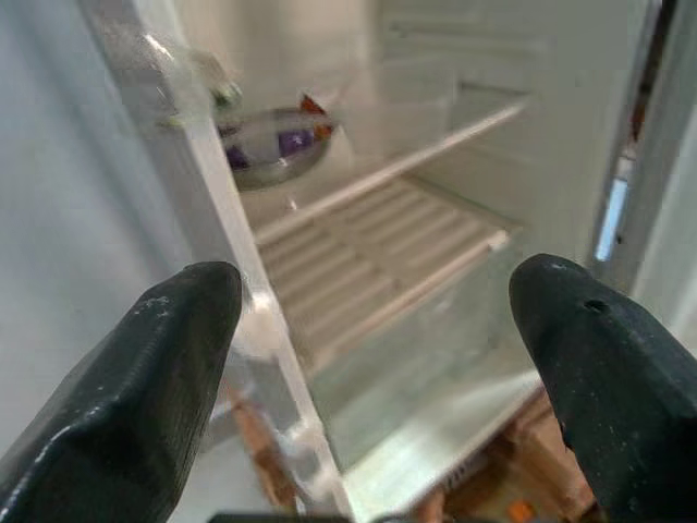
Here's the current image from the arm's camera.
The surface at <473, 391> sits 70.9 cm from the camera.
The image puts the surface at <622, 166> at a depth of 49.8 cm.
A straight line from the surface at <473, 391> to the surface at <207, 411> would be 68.5 cm long.
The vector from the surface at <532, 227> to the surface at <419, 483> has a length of 38.8 cm.
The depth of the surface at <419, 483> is 61.1 cm.
